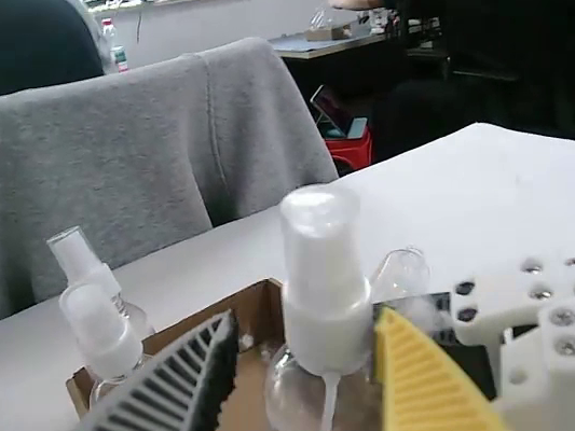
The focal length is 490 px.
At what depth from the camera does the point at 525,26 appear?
1.307 meters

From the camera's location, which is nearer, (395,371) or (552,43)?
(395,371)

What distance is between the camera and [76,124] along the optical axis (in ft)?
1.515

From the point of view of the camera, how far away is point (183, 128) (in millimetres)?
531

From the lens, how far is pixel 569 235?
0.458 meters

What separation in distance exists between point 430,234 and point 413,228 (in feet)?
0.064

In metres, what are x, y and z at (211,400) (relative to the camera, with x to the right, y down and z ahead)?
(-0.016, 0.039, 0.101)

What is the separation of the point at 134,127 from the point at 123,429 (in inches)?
17.64

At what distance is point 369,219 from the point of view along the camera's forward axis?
1.791ft

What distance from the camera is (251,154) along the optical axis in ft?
1.921

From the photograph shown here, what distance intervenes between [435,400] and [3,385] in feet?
1.410

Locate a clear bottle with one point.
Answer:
[301, 395]

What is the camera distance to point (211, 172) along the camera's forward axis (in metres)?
0.573

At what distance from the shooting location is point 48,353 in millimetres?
434

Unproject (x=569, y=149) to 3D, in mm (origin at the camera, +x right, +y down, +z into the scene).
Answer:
(332, -78, 587)

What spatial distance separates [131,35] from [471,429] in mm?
2962

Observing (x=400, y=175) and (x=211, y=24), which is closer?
(x=400, y=175)

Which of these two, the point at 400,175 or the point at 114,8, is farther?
the point at 114,8
